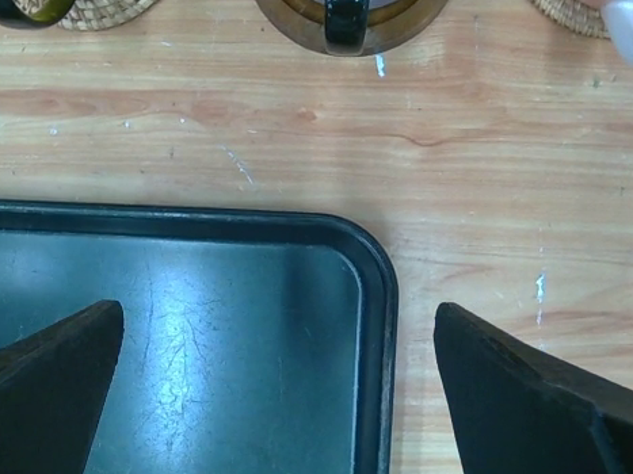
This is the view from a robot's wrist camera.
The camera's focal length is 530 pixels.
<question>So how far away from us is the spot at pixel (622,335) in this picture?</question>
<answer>I'd estimate 26.0cm.</answer>
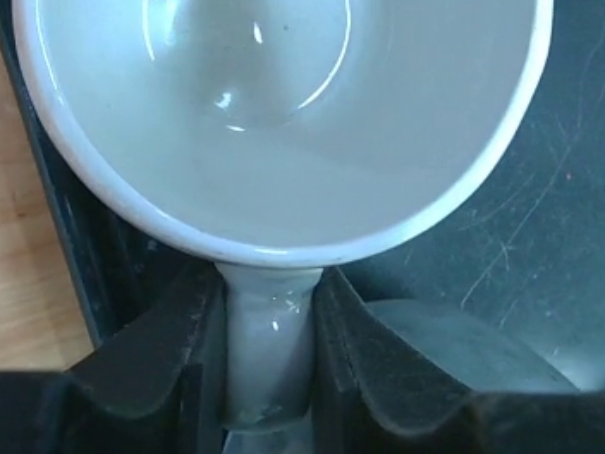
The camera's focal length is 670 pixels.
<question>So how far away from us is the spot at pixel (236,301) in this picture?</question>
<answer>I'd estimate 12.1cm.</answer>
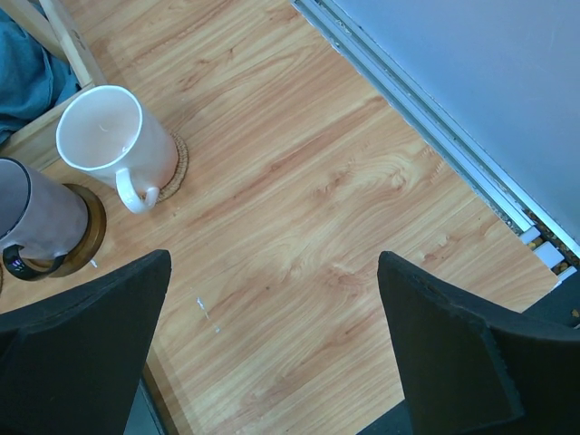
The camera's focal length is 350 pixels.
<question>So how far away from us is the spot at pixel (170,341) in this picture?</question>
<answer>I'd estimate 35.3cm.</answer>
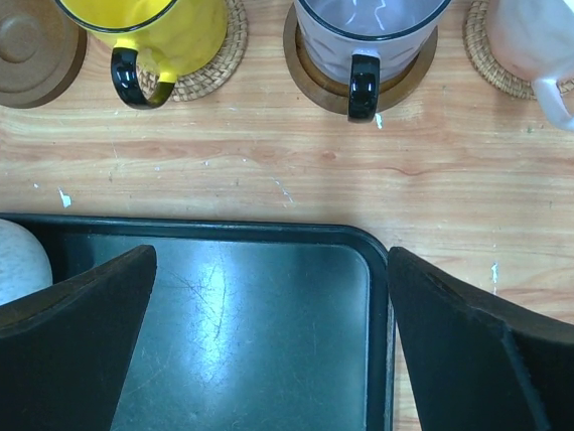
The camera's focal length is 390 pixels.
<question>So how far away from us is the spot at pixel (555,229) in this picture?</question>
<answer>I'd estimate 27.2cm.</answer>
